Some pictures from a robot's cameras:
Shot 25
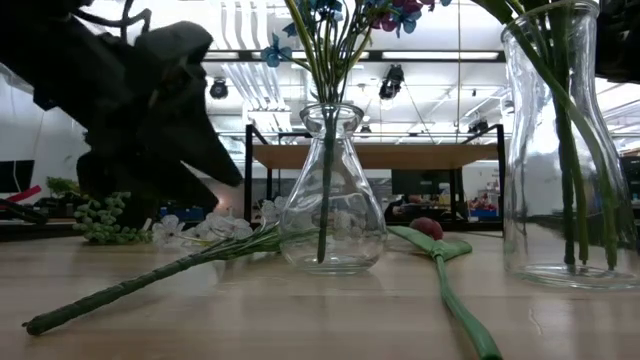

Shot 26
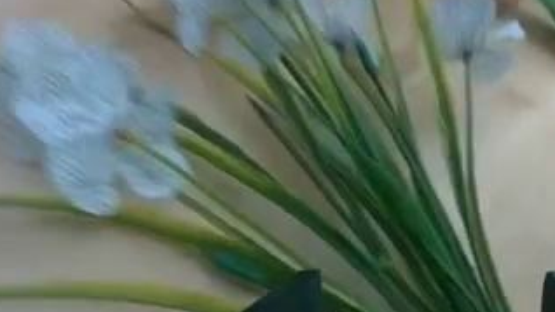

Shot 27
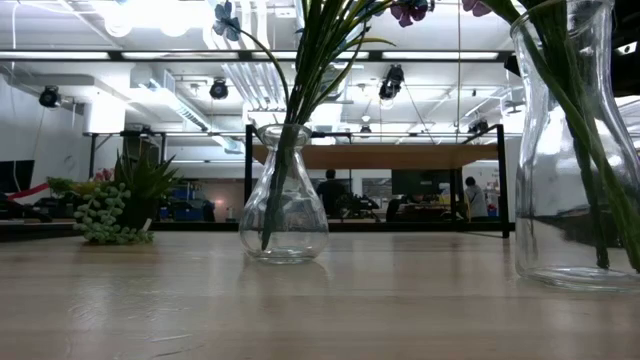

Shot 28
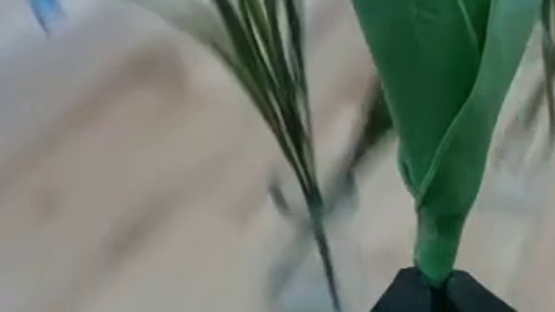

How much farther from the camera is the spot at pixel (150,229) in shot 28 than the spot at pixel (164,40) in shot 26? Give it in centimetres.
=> 20.4 cm
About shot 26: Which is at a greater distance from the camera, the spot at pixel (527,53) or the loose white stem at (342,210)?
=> The spot at pixel (527,53)
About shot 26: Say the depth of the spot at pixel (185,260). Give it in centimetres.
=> 17.5 cm
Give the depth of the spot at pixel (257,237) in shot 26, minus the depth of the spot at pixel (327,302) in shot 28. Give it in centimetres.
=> -21.1 cm
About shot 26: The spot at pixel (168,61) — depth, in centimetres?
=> 20.3 cm
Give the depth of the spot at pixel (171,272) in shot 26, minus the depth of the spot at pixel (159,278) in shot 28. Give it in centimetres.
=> -21.3 cm
